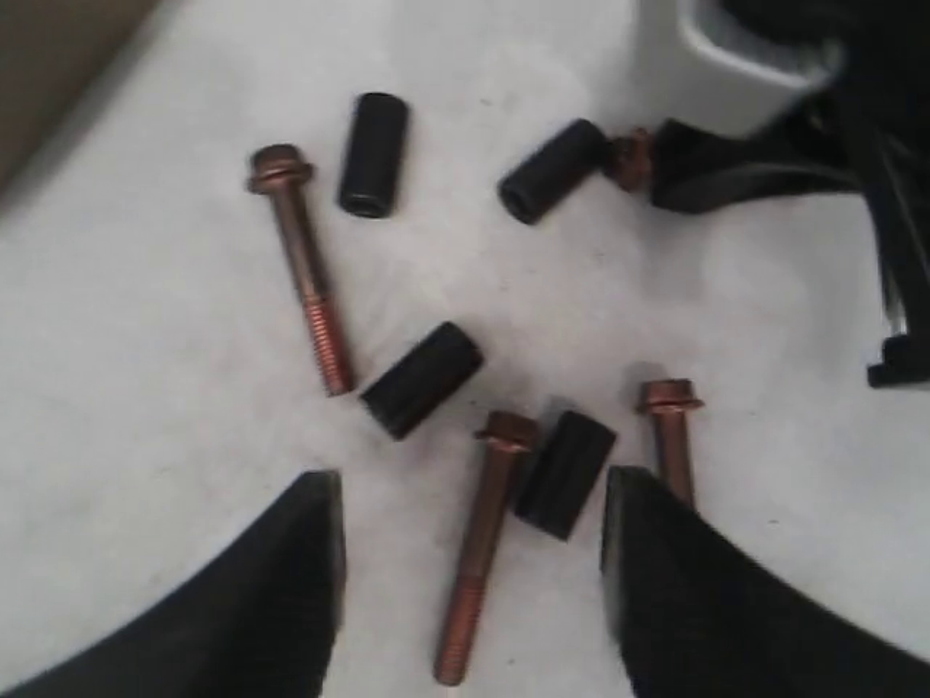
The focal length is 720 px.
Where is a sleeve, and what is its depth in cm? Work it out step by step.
Pixel: (565, 474)
Edges: (535, 527), (589, 418)
Apparent size = √((589 - 535)² + (527 - 418)²) = 122 px
Actual size ≈ 3.4 cm
Distance from the camera = focal length · actual size / apparent size = 720 · 3.4 / 122 = 20.1 cm
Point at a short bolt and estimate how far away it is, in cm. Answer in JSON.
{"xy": [670, 435], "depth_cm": 21.5}
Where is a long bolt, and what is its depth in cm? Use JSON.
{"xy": [305, 262], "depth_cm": 20.5}
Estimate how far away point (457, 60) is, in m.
0.236
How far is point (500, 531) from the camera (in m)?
0.201
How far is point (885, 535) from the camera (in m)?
0.229
